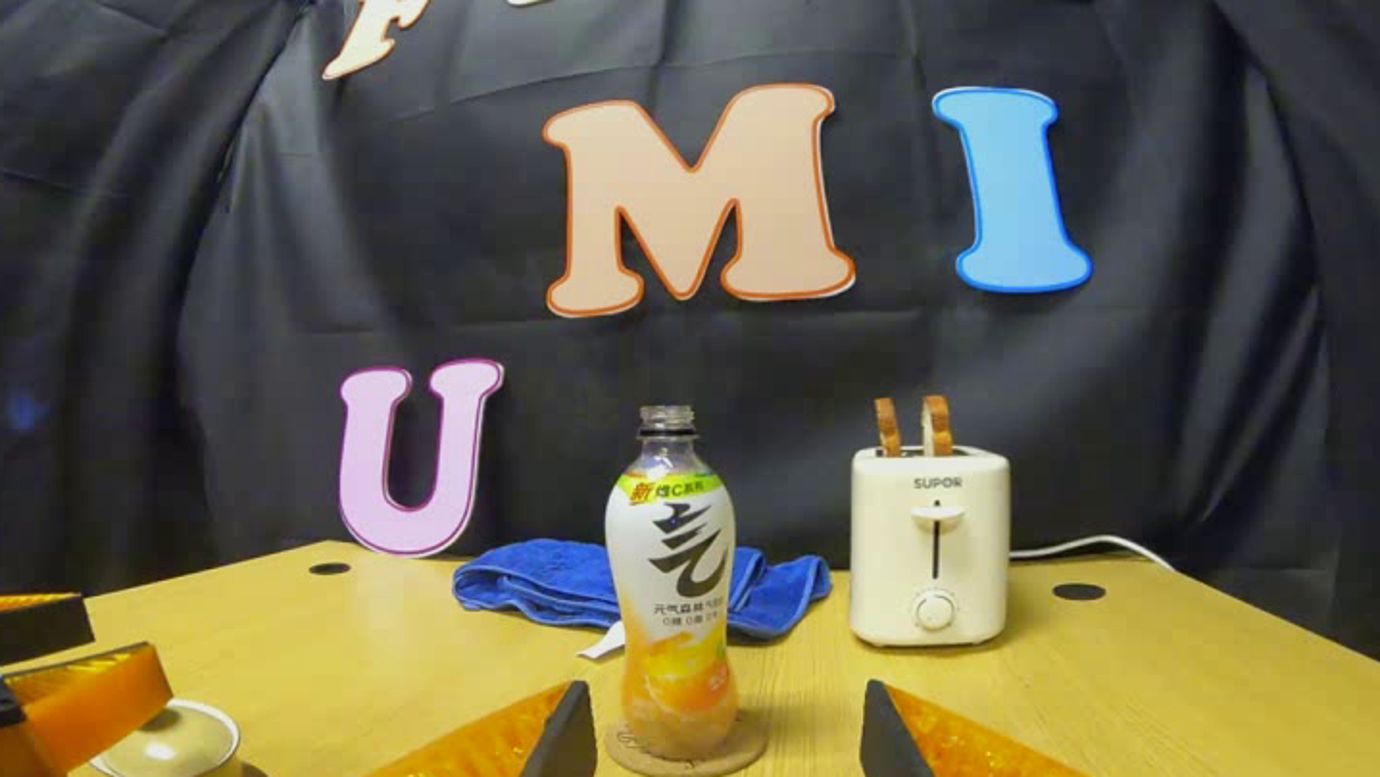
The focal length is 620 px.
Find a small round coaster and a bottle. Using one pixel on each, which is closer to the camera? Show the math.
Small round coaster: pixel (746, 743), depth ~ 32.1 cm
Bottle: pixel (669, 506), depth ~ 27.2 cm
Depths: 27.2 < 32.1
Answer: bottle
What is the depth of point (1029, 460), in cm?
65.1
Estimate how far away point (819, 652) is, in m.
0.471
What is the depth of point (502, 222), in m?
0.752
